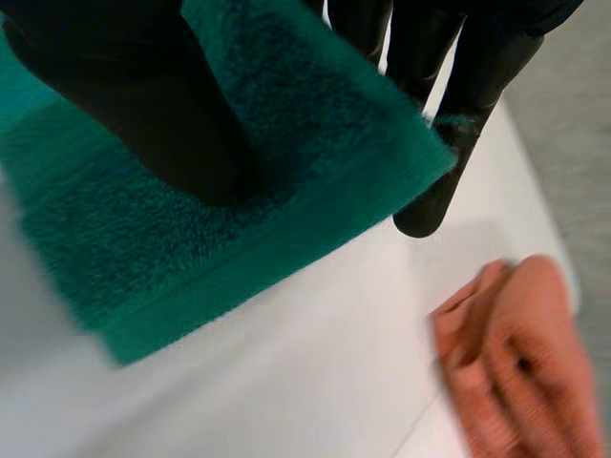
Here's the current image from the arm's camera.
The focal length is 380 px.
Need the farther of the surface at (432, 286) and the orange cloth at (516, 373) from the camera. the surface at (432, 286)
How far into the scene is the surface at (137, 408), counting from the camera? 16.5 cm
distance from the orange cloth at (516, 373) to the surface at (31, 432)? 27.9 cm
